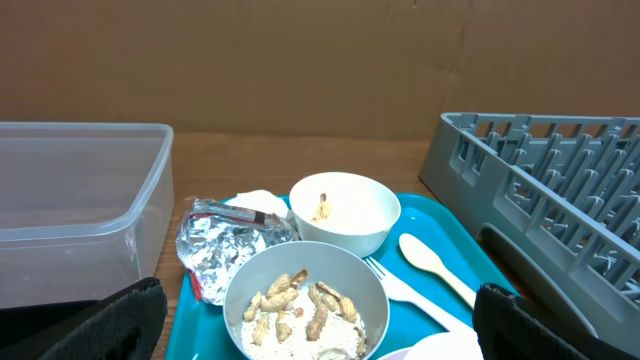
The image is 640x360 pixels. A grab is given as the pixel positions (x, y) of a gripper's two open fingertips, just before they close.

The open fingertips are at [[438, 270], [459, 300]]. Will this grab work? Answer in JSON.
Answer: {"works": false, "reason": "too_narrow"}

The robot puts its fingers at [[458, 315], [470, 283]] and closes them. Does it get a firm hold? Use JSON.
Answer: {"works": true}

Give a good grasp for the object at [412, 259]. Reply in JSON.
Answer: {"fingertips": [[428, 296], [466, 274]]}

